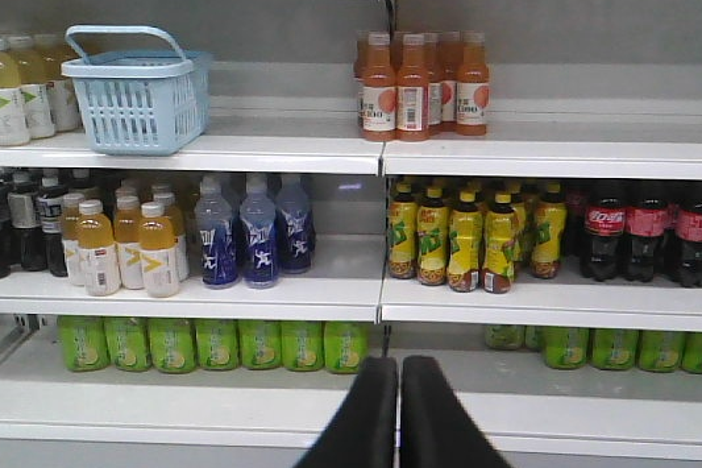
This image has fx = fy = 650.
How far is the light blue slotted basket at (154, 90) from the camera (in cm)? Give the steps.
True size ≈ 21.1 cm
Endpoints: (74, 90), (208, 90)
Apparent size = 208 - 74 = 134 px
Depth = focal length · true size / apparent size = 650 · 21.1 / 134 = 102.4 cm
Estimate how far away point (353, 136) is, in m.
1.15
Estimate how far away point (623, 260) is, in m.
1.37
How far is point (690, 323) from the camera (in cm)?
125.0
